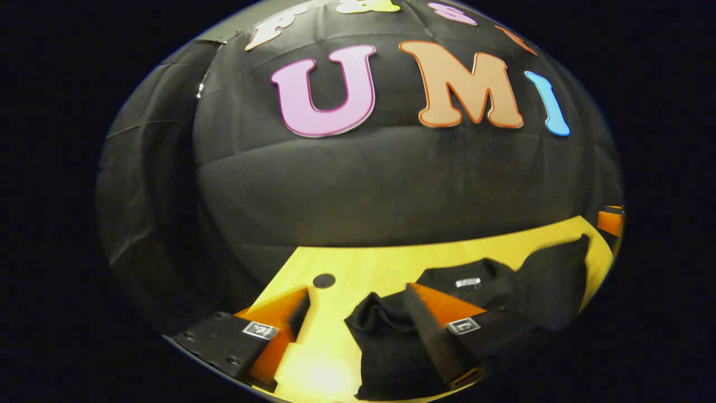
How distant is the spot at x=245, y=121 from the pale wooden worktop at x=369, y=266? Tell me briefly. 582 millimeters
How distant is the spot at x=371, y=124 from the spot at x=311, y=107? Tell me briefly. Straight line: 163 millimeters.
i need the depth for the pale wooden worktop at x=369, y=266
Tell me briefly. Its depth is about 395 millimeters.
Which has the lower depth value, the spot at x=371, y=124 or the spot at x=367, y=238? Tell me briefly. The spot at x=371, y=124.
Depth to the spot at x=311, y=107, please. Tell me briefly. It's about 372 millimeters away.
